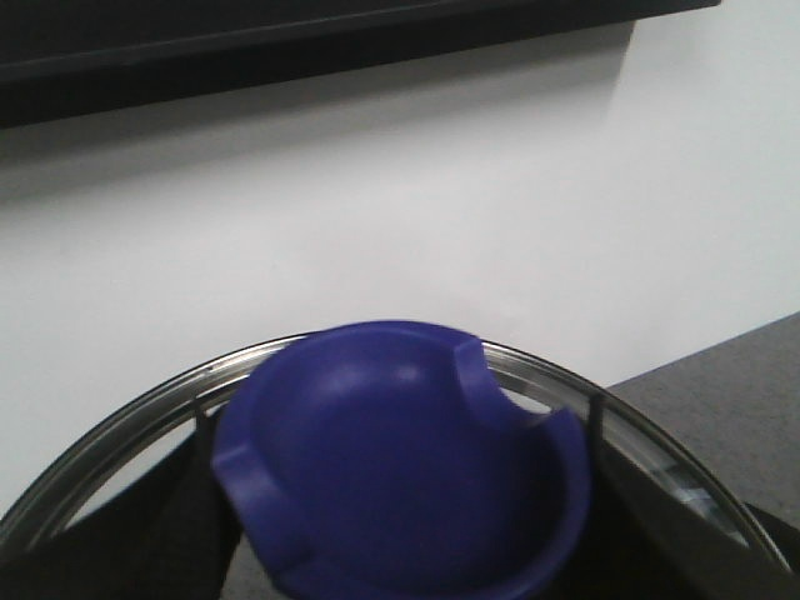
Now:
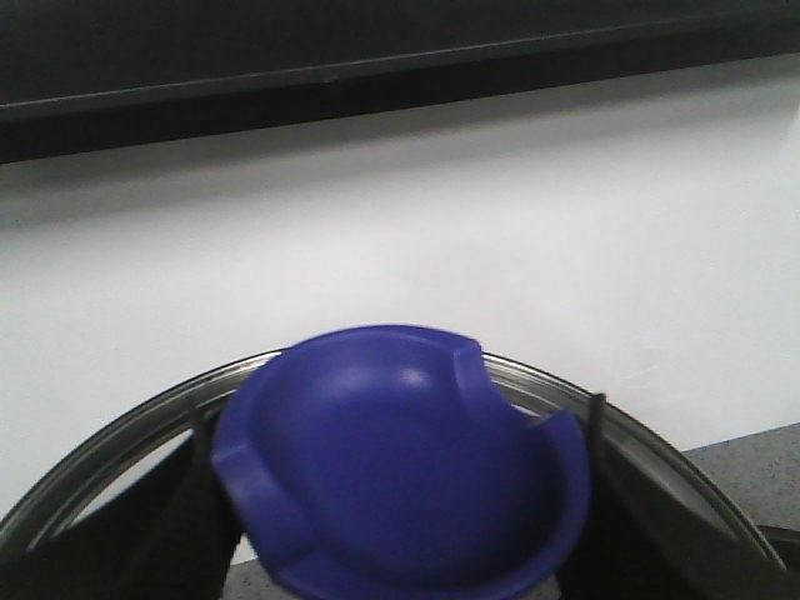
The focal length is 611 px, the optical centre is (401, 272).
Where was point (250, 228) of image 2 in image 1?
[78, 226]
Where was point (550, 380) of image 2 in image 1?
moved
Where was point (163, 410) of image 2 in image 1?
moved
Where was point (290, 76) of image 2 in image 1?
[92, 57]
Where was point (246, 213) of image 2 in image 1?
[72, 210]
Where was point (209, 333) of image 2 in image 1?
[43, 344]
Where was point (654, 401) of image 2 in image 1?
hidden
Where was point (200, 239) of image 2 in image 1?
[20, 242]
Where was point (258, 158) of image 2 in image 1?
[78, 149]
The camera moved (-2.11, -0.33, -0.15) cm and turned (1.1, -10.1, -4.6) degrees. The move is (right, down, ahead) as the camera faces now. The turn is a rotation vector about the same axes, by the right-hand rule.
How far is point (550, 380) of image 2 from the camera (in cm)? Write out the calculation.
Match in image 1: it moved, so can't triangulate
Estimated depth ≈ 20.2 cm
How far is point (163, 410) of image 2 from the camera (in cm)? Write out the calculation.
Match in image 1: it moved, so can't triangulate
Estimated depth ≈ 18.5 cm
